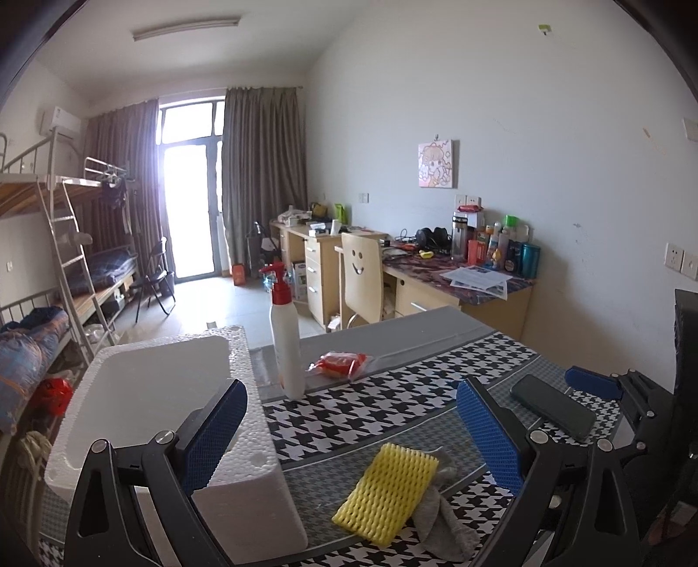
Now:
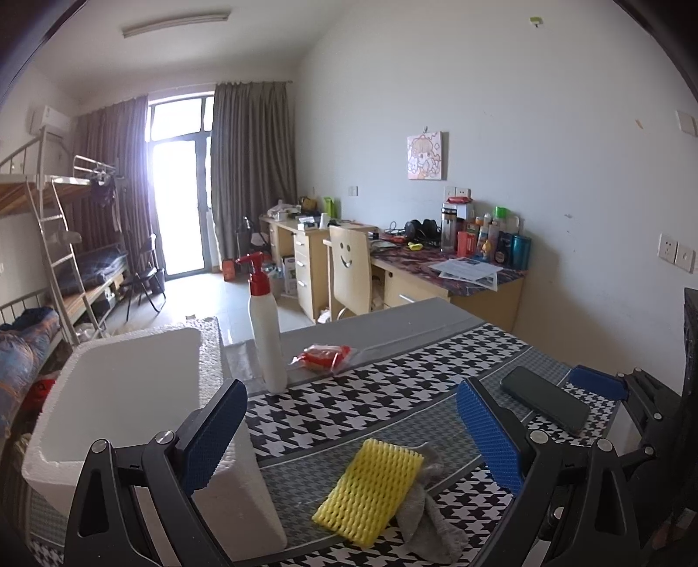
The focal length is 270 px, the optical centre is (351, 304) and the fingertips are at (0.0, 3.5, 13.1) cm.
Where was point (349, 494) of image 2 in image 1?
[368, 496]
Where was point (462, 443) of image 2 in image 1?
[473, 448]
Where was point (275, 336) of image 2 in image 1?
[295, 343]
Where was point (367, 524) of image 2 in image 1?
[386, 524]
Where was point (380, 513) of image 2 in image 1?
[397, 513]
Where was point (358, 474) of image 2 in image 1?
[377, 477]
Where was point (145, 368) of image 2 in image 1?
[170, 374]
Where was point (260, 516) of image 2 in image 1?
[290, 517]
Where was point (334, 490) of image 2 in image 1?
[353, 492]
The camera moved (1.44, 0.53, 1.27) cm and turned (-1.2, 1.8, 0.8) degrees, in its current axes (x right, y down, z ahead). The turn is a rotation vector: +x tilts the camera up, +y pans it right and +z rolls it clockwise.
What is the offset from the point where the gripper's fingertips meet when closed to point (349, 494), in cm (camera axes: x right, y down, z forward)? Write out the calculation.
Match in image 1: (368, 496)
Lens distortion: too large to triangulate
Depth ≈ 20.7 cm
Right of the camera ≈ -0.2 cm
Down from the camera ≈ 17.8 cm
Offset = (right, down, depth) − fingertips = (-0.2, 17.8, 20.7) − (0.0, 3.5, 13.1) = (-0.2, 14.3, 7.6) cm
Between the fingers? no
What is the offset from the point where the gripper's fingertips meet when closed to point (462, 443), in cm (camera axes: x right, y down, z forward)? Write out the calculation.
Match in image 1: (473, 448)
Lens distortion: too large to triangulate
Depth ≈ 27.6 cm
Right of the camera ≈ 13.5 cm
Down from the camera ≈ 16.9 cm
Offset = (right, down, depth) − fingertips = (13.5, 16.9, 27.6) − (0.0, 3.5, 13.1) = (13.5, 13.4, 14.5) cm
Between the fingers? no
